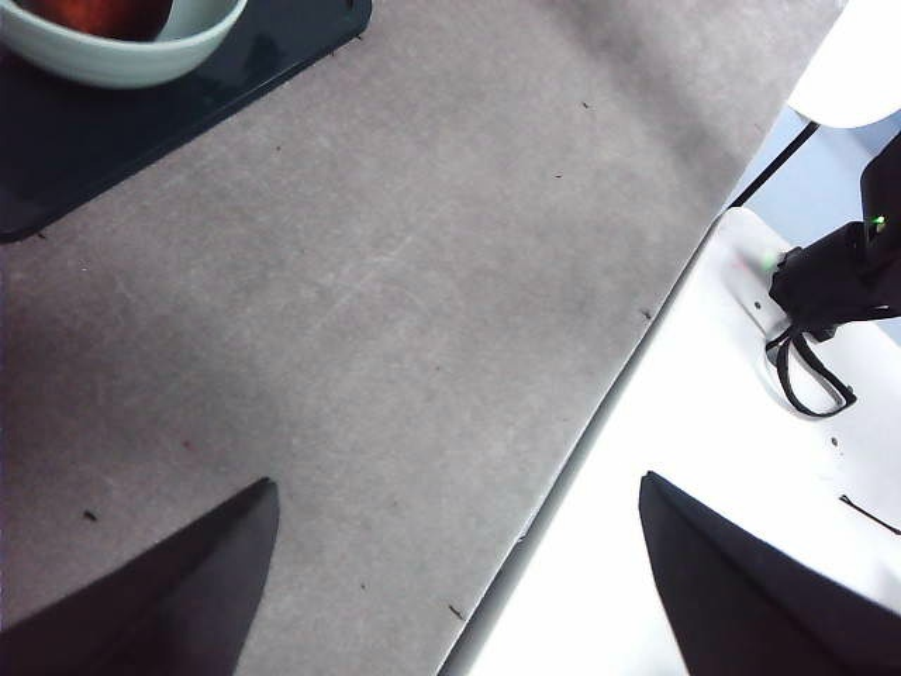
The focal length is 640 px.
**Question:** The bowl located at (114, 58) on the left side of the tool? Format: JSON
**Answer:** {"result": true}

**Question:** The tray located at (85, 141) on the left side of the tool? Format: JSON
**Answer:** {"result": true}

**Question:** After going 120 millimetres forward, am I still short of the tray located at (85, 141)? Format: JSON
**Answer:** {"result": true}

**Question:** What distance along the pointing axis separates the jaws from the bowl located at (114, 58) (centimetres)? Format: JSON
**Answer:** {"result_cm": 17.0}

